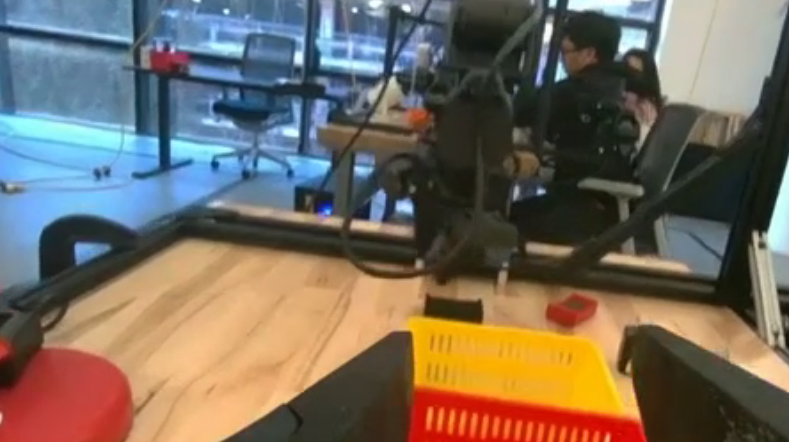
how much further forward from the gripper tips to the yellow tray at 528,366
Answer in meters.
Roughly 0.313 m
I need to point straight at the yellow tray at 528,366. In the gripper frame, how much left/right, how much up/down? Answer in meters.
Right: 0.030 m and down: 0.196 m
